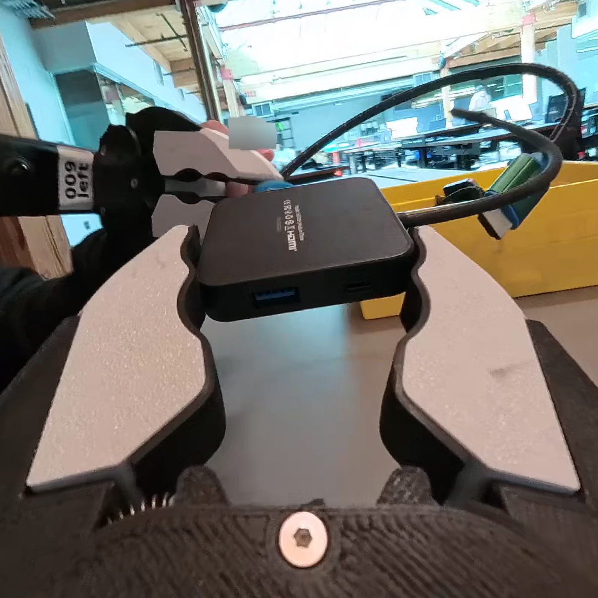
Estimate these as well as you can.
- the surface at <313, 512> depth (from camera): 5.6 cm.
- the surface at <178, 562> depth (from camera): 5.2 cm.
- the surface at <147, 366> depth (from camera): 8.0 cm.
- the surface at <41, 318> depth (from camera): 38.8 cm.
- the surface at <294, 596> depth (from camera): 4.9 cm.
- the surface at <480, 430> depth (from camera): 6.9 cm.
